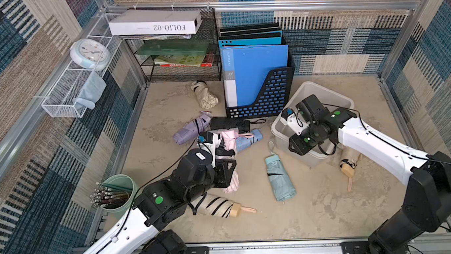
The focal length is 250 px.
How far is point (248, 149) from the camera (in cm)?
97.9
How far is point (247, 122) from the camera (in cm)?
105.2
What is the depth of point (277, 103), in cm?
102.7
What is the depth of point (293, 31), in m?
1.08
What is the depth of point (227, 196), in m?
0.86
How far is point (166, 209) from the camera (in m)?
0.49
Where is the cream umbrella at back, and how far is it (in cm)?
(207, 100), 107.1 cm
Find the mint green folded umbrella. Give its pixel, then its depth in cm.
(284, 188), 86.1 cm
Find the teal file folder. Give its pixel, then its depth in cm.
(277, 39), 95.6 cm
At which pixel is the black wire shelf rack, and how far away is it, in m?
(172, 46), 0.989 m
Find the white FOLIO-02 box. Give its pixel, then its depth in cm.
(188, 21), 80.3 cm
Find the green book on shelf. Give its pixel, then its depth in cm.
(195, 47), 102.4 cm
